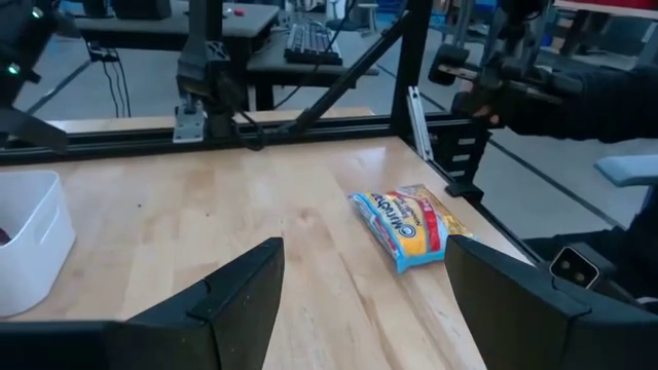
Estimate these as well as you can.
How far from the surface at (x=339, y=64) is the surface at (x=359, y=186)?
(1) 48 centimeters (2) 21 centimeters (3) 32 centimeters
(1)
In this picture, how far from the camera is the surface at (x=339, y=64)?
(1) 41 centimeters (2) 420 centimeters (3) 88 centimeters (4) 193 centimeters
(3)
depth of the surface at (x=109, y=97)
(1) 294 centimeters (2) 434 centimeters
(1)
